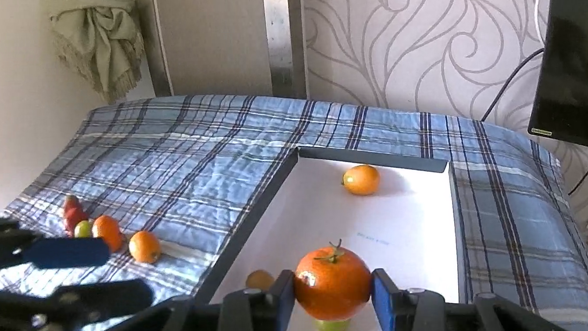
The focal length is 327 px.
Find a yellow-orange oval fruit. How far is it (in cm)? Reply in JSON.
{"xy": [361, 179], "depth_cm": 33.1}
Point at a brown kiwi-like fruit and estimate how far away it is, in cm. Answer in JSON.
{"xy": [260, 279], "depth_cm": 23.4}
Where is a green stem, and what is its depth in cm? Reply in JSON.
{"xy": [334, 256], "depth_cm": 14.1}
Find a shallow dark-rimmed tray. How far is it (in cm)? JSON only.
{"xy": [255, 209], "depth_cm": 27.7}
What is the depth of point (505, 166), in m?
0.382
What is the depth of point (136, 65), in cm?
62.2
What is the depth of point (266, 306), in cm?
9.6
